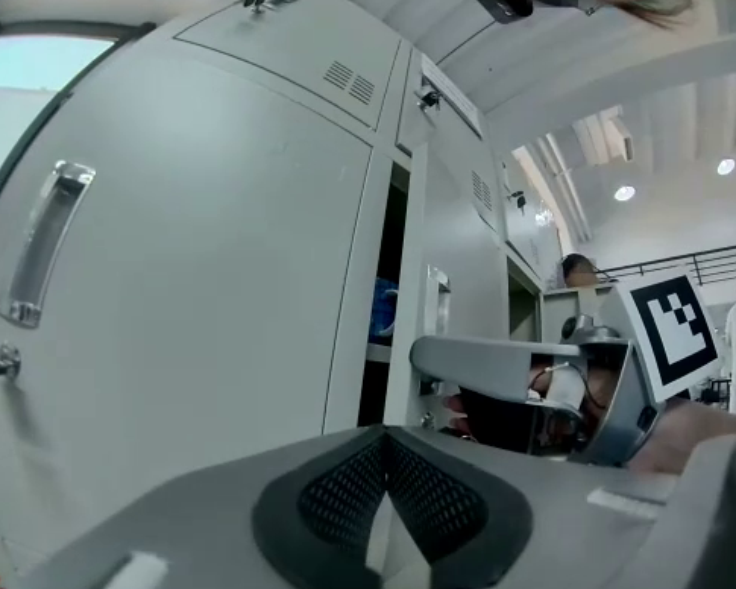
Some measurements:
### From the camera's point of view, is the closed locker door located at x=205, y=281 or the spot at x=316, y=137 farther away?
the spot at x=316, y=137

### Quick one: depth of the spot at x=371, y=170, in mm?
235 millimeters

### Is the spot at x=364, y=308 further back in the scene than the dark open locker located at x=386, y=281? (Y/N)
N

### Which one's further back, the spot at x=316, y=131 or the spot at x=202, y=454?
the spot at x=316, y=131

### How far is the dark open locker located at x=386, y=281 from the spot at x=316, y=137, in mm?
182 millimeters

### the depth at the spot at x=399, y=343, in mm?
158 millimeters

